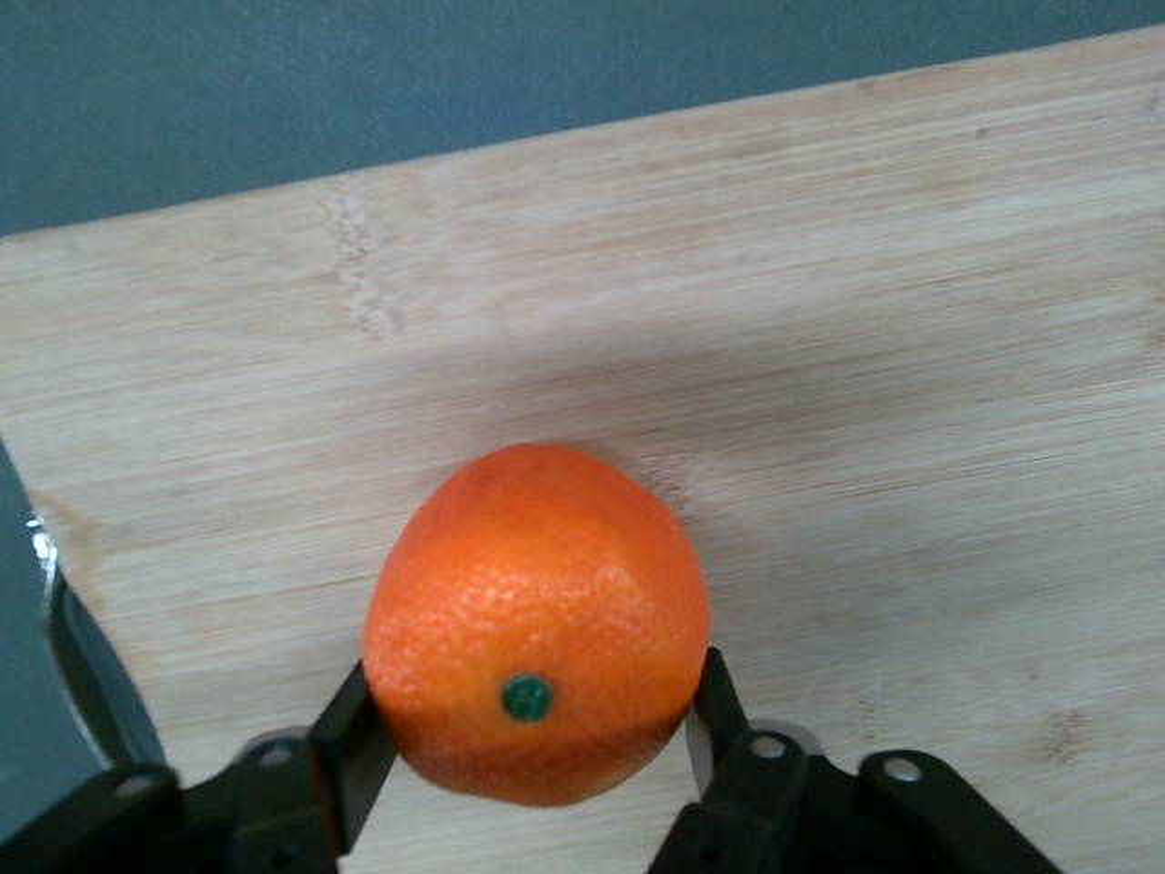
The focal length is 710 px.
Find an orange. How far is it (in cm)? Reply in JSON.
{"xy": [539, 619], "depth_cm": 11.8}
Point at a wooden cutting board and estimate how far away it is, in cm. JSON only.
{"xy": [856, 314], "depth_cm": 15.7}
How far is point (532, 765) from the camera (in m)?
0.124
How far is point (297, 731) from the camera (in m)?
0.122
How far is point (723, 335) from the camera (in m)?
0.158
